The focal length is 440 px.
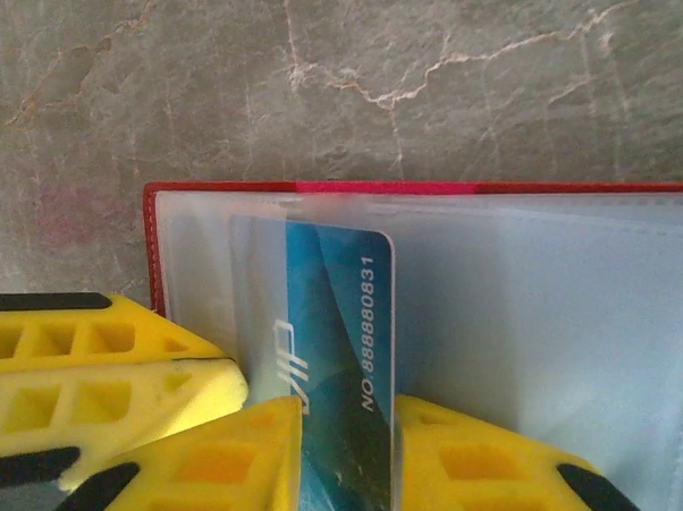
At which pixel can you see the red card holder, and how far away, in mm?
[431, 188], 87 mm

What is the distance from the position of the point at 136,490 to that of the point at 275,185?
7.2 cm

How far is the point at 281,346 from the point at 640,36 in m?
0.082

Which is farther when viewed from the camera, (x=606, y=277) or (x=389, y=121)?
(x=389, y=121)

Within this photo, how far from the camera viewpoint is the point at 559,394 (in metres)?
0.074

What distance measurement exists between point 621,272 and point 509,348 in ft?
0.072

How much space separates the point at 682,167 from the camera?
65mm

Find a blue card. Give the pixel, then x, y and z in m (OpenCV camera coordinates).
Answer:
(338,311), at (0.000, 0.010, 0.079)

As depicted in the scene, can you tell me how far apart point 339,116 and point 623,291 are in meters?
0.065

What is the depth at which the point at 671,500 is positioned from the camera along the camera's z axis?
0.065 meters

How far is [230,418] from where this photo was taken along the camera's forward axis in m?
0.079

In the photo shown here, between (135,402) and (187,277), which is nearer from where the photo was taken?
(135,402)

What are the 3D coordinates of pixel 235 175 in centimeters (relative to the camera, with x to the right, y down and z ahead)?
(-2.9, -2.2, 12.0)

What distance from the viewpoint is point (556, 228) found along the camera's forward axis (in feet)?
0.238

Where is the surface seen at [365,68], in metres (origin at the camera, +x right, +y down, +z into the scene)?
(0.005, -0.040, 0.093)

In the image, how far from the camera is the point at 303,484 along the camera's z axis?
93 millimetres

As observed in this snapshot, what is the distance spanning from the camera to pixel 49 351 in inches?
4.00

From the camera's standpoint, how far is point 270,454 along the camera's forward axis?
0.067 m

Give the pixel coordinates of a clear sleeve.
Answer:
[544, 322]

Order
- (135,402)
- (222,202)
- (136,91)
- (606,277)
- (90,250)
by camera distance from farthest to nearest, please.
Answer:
(90,250)
(136,91)
(222,202)
(135,402)
(606,277)
